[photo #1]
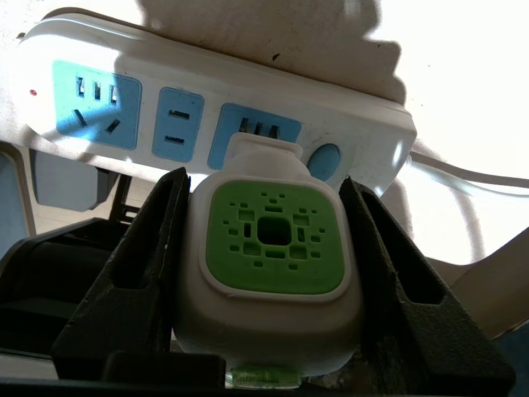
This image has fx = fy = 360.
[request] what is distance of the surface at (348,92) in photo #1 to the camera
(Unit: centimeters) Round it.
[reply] Roughly 17 cm.
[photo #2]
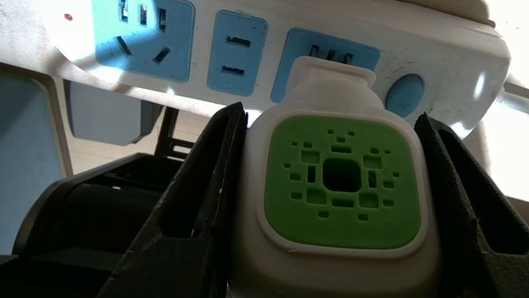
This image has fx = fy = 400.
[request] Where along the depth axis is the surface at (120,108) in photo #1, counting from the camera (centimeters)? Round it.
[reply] The depth is 15 cm.
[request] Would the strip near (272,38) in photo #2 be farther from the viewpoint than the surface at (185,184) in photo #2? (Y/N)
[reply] Y
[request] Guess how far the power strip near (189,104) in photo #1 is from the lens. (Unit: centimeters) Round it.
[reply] Around 15 cm.
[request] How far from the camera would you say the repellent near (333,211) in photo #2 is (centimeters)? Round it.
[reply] Somewhere near 8 cm.
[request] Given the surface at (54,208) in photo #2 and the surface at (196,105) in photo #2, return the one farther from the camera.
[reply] The more distant is the surface at (54,208) in photo #2.
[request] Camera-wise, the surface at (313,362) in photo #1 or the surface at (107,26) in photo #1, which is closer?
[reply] The surface at (313,362) in photo #1.
